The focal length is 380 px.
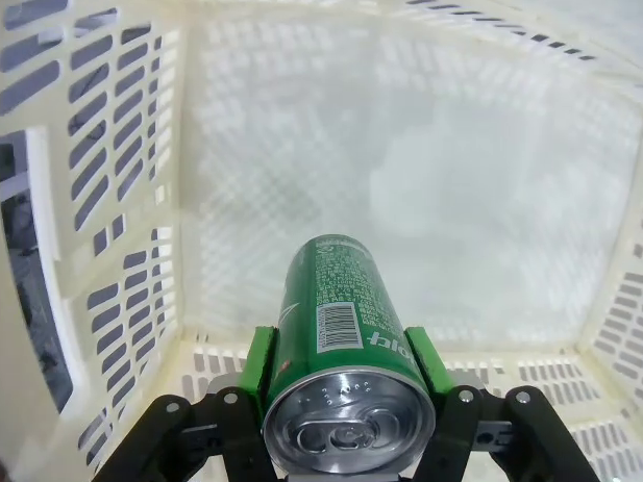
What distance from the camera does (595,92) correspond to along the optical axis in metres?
0.208

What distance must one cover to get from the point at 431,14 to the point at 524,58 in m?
0.080

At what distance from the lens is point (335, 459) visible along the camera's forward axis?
0.100 meters

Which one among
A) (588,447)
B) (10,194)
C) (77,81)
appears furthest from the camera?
(588,447)

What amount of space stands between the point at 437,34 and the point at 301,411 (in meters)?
0.214

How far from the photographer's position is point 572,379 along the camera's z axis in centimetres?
25.9

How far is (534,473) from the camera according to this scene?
0.245 ft

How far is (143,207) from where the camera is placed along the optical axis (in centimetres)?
18.4

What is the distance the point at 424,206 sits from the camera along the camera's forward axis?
0.244 m

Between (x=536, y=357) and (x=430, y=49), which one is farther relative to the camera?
(x=536, y=357)

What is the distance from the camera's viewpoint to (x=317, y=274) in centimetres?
15.8

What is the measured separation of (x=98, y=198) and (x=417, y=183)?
0.608ft

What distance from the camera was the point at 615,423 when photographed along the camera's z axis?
0.206 meters

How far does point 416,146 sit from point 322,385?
17.6 centimetres

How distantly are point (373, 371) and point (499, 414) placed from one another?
0.040 metres

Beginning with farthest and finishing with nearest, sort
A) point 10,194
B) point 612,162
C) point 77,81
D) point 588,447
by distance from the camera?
point 612,162
point 588,447
point 77,81
point 10,194

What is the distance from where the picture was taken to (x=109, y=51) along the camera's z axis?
0.121m

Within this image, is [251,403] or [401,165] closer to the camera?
[251,403]

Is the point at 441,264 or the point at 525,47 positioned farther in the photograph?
the point at 441,264

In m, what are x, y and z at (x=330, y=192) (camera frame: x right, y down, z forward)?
(0.006, -0.031, 0.239)

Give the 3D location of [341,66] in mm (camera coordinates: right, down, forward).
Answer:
(12, -104, 208)

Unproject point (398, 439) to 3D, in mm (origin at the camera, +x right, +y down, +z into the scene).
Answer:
(23, 59, 99)

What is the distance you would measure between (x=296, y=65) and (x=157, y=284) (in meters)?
0.157
